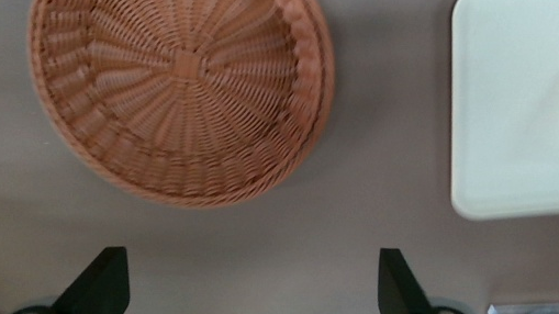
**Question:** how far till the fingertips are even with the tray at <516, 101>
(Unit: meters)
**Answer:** I'd say 0.289 m.

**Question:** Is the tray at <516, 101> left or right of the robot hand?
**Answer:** Looks like right.

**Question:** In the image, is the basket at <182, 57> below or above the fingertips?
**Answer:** The basket at <182, 57> appears above the fingertips in the image.

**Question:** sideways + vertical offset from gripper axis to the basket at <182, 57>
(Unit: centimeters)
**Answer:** Go 9.5 cm to the left and 6.7 cm up.

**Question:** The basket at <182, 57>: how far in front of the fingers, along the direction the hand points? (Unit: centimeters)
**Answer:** 29.1 cm or so.

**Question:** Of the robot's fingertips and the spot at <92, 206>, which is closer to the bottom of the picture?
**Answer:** The robot's fingertips are closer to the bottom edge than the spot at <92, 206>.

